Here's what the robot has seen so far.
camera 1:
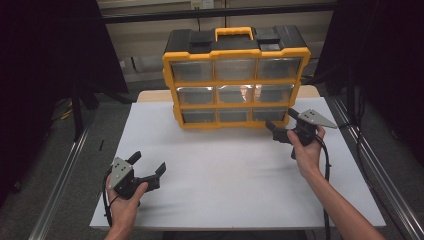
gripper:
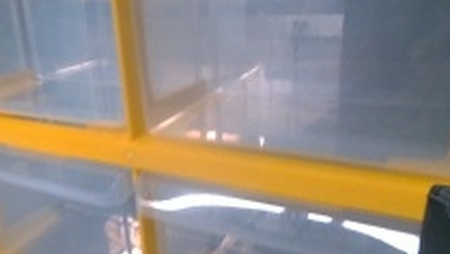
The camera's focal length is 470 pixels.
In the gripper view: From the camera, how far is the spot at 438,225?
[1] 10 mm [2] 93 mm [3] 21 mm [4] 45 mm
[2]
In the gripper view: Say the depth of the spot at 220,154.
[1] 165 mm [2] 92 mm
[1]
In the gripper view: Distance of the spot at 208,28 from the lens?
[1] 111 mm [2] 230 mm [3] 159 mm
[3]
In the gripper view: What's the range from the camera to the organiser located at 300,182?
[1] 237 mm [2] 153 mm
[2]
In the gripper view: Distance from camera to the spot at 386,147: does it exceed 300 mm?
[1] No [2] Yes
[1]
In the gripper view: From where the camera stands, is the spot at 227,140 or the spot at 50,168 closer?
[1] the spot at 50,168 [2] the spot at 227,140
[2]
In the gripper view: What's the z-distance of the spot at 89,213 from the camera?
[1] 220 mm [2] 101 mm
[1]
